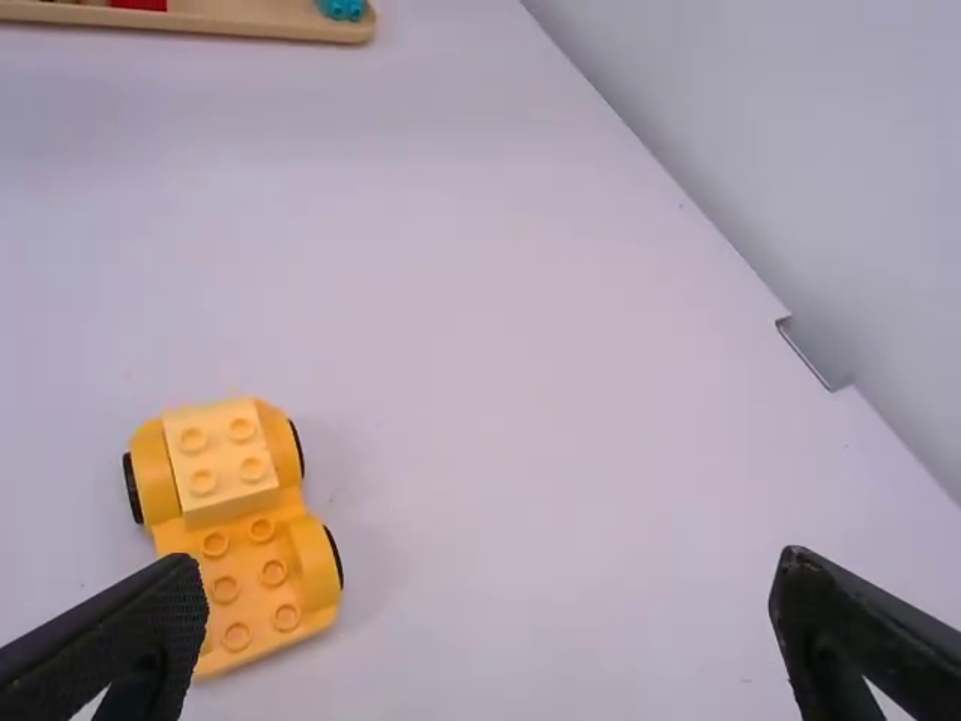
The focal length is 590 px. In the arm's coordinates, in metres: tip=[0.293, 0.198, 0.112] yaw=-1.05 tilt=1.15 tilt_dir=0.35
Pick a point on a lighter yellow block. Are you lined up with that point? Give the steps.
Lighter yellow block: pixel (222, 458)
Spot straight below the gripper: (344, 715)
Error right in the picture ≈ -0.058 m
Error up in the picture ≈ 0.070 m
Picture right, in the arm's axes = (cos(yaw), sin(yaw)) = (cos(-1.05), sin(-1.05)) = (0.498, -0.867)
Picture up, in the arm's axes = (-sin(yaw), cos(yaw)) = (0.867, 0.498)
Move = error right · picture right + error up · picture up = -0.058 · (0.498, -0.867) + 0.070 · (0.867, 0.498) = (0.032, 0.085) m
New position = tip + move = (0.293, 0.198) + (0.032, 0.085) = (0.325, 0.283) m
Distance to move = √(0.032² + 0.085²) = 0.091 m
Lined up (within 0.02 m)? 0.091 ≥ 0.02, so no
